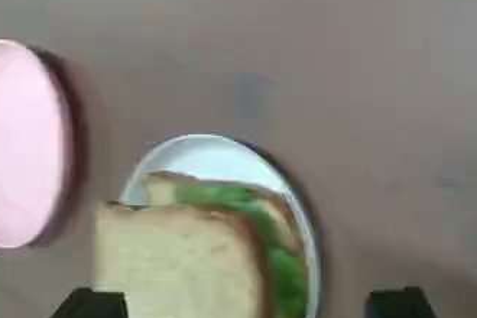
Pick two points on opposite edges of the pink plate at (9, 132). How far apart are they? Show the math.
Real size ≈ 19.6 cm
Edge pixels: (7, 41), (7, 247)
Size in the image = 247 − 41 = 206 px
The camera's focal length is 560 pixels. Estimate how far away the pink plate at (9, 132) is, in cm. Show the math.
Distance = focal length × real size ÷ size in the image = 560 × 19.6 ÷ 206 = 53.3 cm
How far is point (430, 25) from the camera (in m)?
0.32
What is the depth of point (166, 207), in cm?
36.3
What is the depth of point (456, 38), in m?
0.32
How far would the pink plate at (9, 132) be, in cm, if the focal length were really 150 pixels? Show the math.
Distance = focal length × real size ÷ size in the image = 150 × 19.6 ÷ 206 = 14.3 cm
